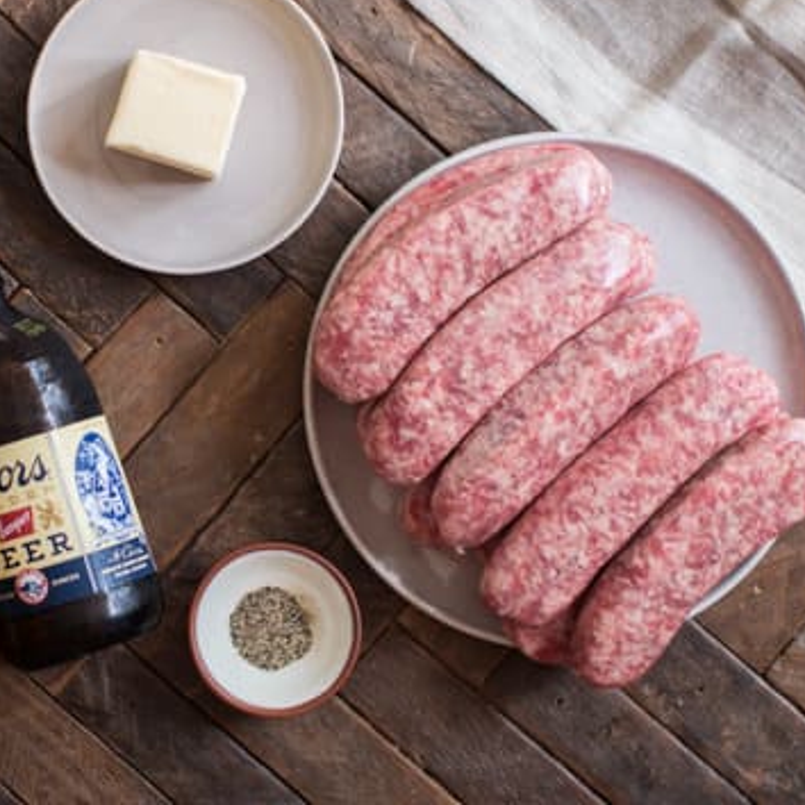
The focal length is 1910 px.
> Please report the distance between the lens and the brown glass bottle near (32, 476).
The depth is 819 mm.
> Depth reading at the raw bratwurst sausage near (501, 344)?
The depth is 809 mm.
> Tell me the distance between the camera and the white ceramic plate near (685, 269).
The depth is 887 mm.
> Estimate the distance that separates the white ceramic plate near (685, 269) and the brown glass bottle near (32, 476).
About 318 mm apart.
